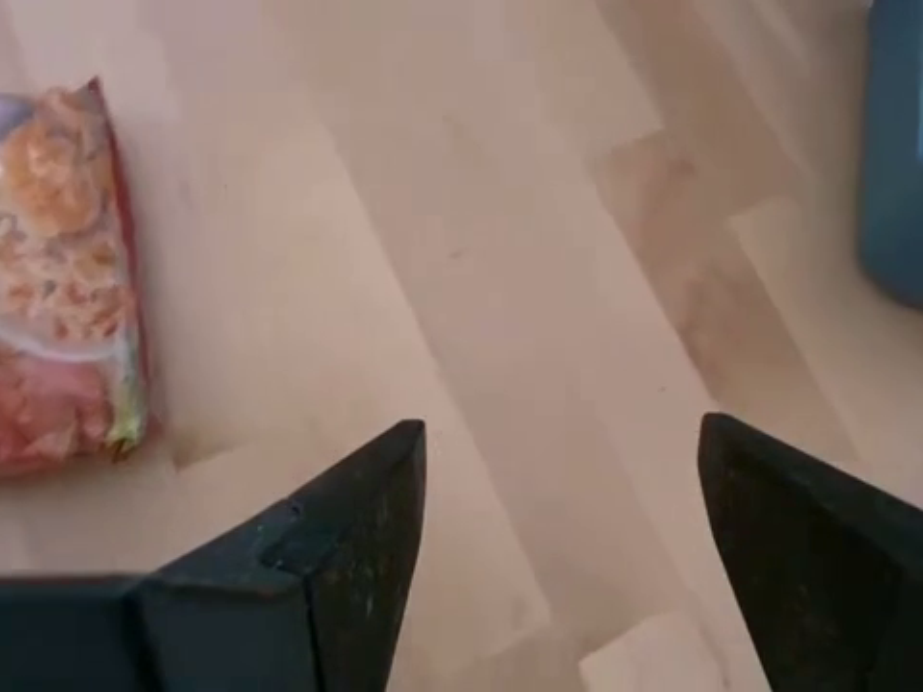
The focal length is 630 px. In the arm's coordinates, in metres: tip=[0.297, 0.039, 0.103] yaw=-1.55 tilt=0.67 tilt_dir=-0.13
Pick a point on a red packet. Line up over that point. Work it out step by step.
Red packet: at (4, 289)
Spot straight below the gripper: (493, 497)
Error right in the picture ≈ -0.146 m
Error up in the picture ≈ 0.053 m
Picture right, in the arm's axes = (cos(yaw), sin(yaw)) = (cos(-1.55), sin(-1.55)) = (0.021, -1.000)
Picture up, in the arm's axes = (-sin(yaw), cos(yaw)) = (1.000, 0.021)
Move = error right × picture right + error up × picture up = -0.146 × (0.021, -1.000) + 0.053 × (1.000, 0.021) = (0.050, 0.147) m
Target = tip + move = (0.297, 0.039) + (0.050, 0.147) = (0.347, 0.186) m
Distance to move = √(0.050² + 0.147²) = 0.155 m
Lined up before moving (within 0.02 m)? 0.155 ≥ 0.02, so no
